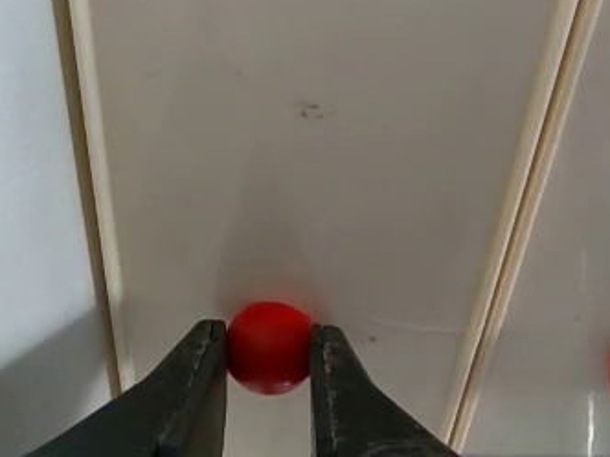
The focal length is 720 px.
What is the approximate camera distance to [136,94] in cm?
12.2

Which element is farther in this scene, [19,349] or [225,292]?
[225,292]

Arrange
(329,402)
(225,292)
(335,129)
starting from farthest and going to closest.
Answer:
(225,292) → (335,129) → (329,402)

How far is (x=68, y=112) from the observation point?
0.117 meters

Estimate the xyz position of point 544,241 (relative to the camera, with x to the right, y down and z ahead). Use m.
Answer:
(0.042, 0.002, 0.127)

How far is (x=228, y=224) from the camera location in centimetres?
13.5

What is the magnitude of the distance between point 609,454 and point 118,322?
11.2 cm

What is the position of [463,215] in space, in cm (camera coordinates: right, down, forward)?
(2.8, -0.2, 12.6)

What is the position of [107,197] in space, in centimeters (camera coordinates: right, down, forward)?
(-3.7, -0.6, 13.5)

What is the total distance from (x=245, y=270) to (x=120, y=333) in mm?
36

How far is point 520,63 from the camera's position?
10.9 cm

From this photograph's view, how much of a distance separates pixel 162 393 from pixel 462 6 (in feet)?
0.231

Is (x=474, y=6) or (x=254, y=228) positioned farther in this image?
(x=254, y=228)

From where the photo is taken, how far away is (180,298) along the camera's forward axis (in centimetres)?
14.9

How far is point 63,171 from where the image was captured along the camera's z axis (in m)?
0.118

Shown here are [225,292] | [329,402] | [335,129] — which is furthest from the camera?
[225,292]

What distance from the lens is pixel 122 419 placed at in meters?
0.091

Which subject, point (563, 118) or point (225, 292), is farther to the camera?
point (225, 292)

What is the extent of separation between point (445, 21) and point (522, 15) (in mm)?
11

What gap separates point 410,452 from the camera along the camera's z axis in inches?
3.19

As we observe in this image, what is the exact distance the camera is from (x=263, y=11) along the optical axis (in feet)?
0.364

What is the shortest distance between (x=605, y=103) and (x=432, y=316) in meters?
0.051

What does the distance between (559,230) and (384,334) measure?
0.134ft
